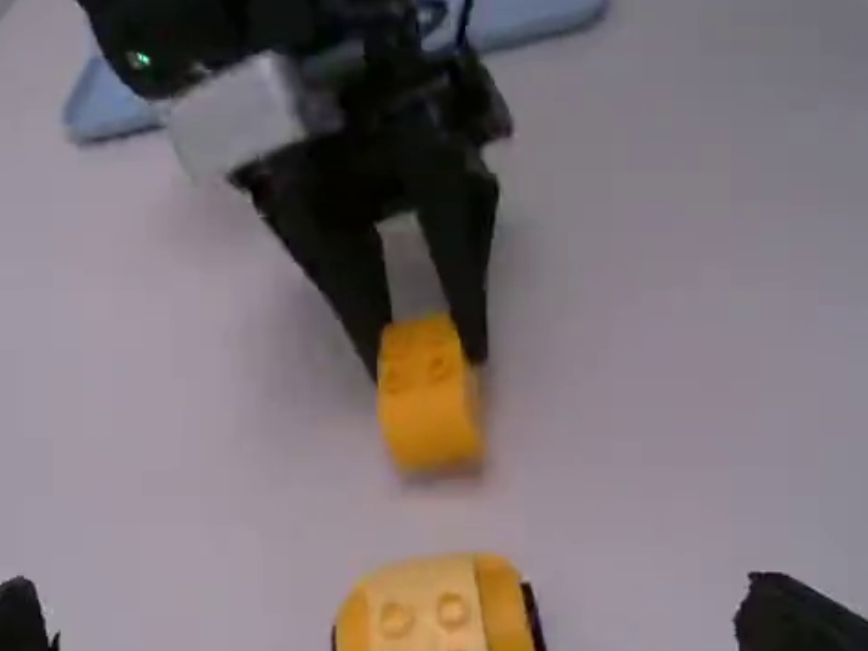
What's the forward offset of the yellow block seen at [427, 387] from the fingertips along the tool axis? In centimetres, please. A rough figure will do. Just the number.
15
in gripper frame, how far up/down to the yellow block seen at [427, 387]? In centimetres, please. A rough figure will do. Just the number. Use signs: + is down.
5
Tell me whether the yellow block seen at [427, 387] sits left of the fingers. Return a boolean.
false
